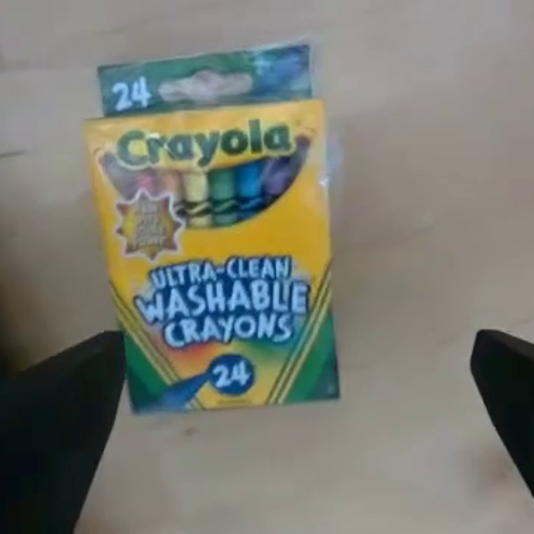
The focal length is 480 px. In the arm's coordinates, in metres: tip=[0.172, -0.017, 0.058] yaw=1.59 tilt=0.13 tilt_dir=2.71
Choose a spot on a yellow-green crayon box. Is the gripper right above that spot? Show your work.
Yellow-green crayon box: pixel (214, 244)
Spot straight below the gripper: (277, 306)
Offset right in the image ≈ -0.019 m
Offset up in the image ≈ 0.019 m
Image right, in the arm's axes = (cos(yaw), sin(yaw)) = (cos(1.59), sin(1.59)) = (-0.019, 1.000)
Image up, in the arm's axes = (-sin(yaw), cos(yaw)) = (-1.000, -0.019)
Move = offset right · image right + offset up · image up = -0.019 · (-0.019, 1.000) + 0.019 · (-1.000, -0.019) = (-0.019, -0.019) m
Target = tip + move = (0.172, -0.017) + (-0.019, -0.019) = (0.153, -0.036) m
Length of the move = √((-0.019)² + (-0.019)²) = 0.027 m
Lined up (within 0.02 m)? 0.027 ≥ 0.02, so no
